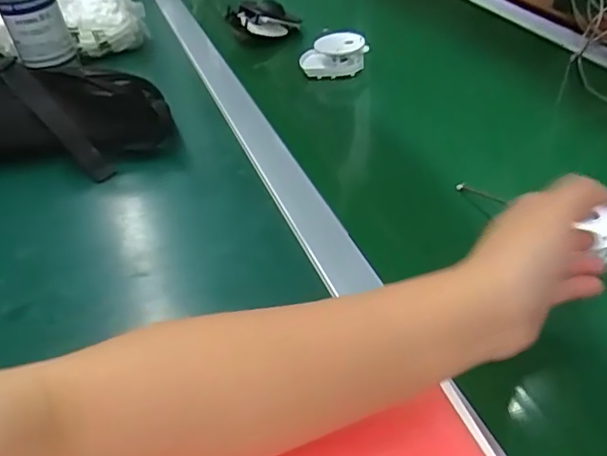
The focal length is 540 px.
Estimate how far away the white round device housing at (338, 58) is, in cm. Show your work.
Edge pixels: (299, 60), (367, 51)
Real span ≈ 8.9 cm
Span in pixels = sqrt((367 - 299)^2 + (60 - 51)^2) = 69 px
Distance = focal length * real span / span in pixels = 540 * 8.9 / 69 = 69.7 cm
